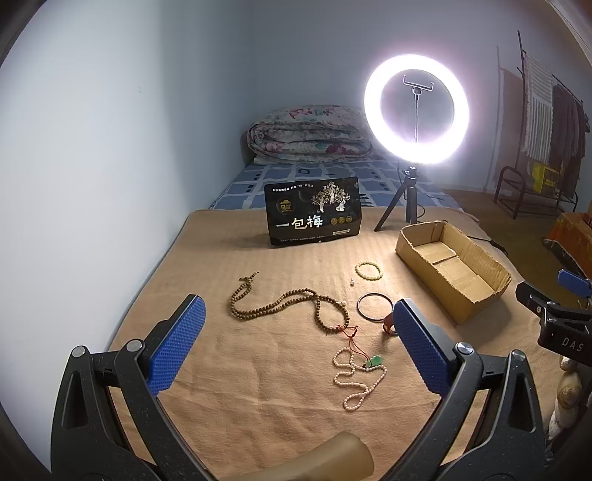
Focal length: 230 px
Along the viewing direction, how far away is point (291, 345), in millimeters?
Its depth is about 336 mm.

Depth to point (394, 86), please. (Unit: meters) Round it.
Looks like 0.40 m.

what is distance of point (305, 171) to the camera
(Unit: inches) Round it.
It's 44 in away.

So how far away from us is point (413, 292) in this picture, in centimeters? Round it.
Maybe 41 cm.

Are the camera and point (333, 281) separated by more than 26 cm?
Yep

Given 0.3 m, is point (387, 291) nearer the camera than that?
Nope

